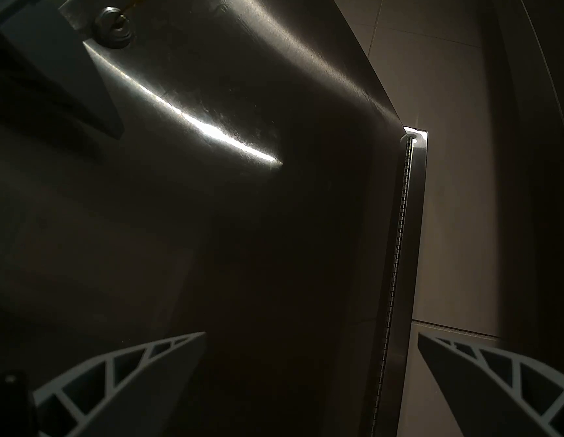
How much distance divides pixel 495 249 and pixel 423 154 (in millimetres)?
178

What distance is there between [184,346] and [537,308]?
0.439 m

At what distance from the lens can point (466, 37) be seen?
632 millimetres

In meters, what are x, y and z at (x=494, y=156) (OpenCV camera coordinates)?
(0.336, -0.105, 0.468)

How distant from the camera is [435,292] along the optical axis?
1.224 feet

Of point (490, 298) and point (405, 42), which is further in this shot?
point (405, 42)

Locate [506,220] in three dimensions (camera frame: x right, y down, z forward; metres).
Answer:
(0.319, -0.003, 0.411)

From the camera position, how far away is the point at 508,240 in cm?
39.6

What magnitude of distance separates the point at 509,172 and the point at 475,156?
0.059m

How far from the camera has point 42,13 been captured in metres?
0.099

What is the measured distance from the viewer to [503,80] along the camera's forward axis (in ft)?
1.822

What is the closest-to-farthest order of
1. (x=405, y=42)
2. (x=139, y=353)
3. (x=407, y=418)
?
(x=139, y=353)
(x=407, y=418)
(x=405, y=42)

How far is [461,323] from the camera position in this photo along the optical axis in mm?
351

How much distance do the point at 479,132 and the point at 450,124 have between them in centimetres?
5.0

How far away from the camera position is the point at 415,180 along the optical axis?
1.476 feet

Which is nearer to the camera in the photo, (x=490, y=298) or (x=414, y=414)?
(x=414, y=414)

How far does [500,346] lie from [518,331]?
1.33 inches

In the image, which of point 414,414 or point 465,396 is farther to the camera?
point 414,414

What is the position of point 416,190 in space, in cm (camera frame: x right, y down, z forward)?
(19.2, -4.4, 44.3)

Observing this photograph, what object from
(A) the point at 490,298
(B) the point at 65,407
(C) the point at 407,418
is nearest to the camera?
(B) the point at 65,407

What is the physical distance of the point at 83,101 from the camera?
120 millimetres

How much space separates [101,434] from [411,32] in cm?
80.2

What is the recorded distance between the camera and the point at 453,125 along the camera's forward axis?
50.6cm
